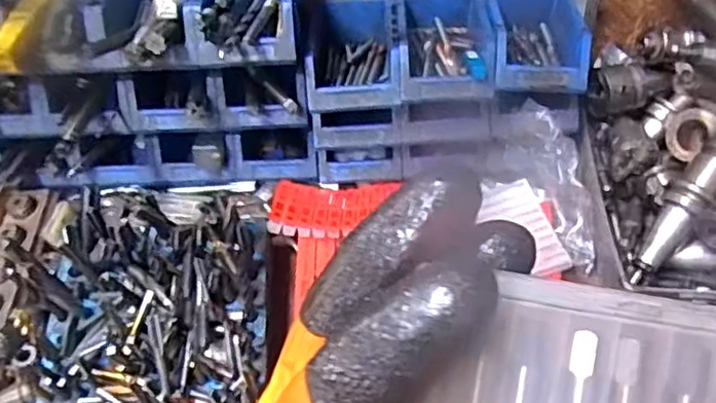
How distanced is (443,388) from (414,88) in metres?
0.611

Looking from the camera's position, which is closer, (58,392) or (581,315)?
(581,315)

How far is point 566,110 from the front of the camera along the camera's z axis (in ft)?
2.542

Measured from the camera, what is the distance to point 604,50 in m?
0.836

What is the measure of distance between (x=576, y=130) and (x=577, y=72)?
7.7 centimetres

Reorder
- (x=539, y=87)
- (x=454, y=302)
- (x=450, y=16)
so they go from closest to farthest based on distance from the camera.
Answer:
(x=454, y=302), (x=539, y=87), (x=450, y=16)

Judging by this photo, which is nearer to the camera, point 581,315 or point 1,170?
point 581,315

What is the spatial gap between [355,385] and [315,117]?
26.08 inches

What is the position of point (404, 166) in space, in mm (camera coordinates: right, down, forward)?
(60, -45, 837)

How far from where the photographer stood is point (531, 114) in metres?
0.756

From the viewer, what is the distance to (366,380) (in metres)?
0.141

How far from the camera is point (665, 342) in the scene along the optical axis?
0.509 ft

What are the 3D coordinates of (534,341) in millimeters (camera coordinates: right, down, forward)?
(44, 35, 162)

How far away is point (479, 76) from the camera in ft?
2.413

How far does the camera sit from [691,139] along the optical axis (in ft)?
2.505

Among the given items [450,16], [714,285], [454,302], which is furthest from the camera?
[450,16]

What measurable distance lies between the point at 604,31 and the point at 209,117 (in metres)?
0.507

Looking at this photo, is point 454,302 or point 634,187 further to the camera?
point 634,187

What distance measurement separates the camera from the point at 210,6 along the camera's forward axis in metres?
0.709

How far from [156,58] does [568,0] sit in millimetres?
494

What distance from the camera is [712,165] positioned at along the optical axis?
0.681 meters

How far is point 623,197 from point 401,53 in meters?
0.336

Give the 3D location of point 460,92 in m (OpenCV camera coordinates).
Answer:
(0.118, -0.125, 0.746)
